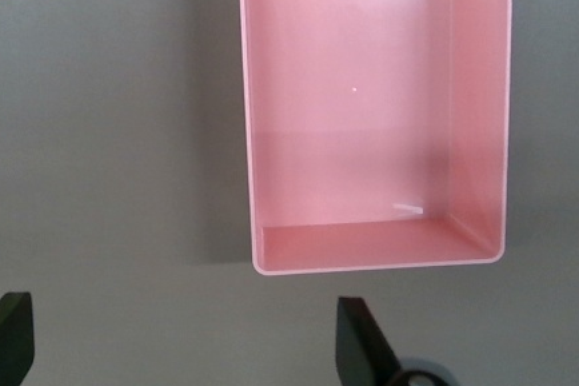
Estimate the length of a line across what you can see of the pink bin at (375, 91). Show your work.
Physical span ≈ 25.4 cm
Edge pixels: (245, 101), (509, 87)
Span in the image = √((509 - 245)² + (101 - 87)²) = 264 px
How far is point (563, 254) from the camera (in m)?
0.588
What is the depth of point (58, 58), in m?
0.558
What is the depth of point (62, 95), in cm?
56.4
